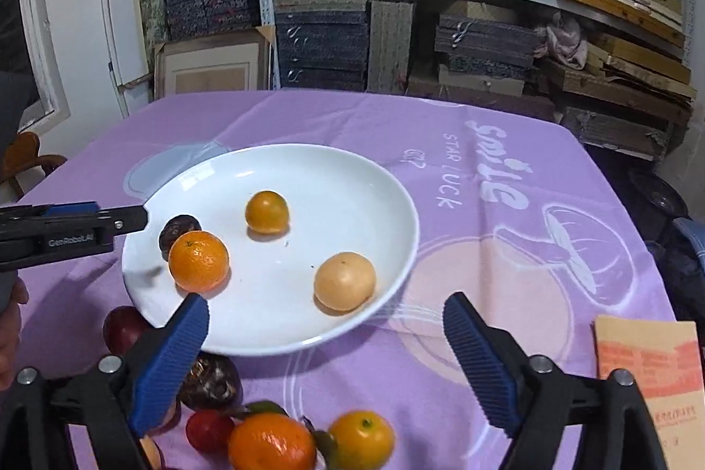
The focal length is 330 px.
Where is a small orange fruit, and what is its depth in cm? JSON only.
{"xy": [267, 212], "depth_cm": 28.6}
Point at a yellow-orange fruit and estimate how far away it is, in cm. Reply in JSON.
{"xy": [362, 442], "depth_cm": 13.0}
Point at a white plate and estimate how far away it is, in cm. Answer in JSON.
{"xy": [373, 201], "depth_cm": 30.9}
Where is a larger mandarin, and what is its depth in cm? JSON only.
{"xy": [272, 450], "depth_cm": 12.3}
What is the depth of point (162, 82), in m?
1.377
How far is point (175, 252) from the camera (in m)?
0.227
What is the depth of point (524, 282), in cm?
24.0
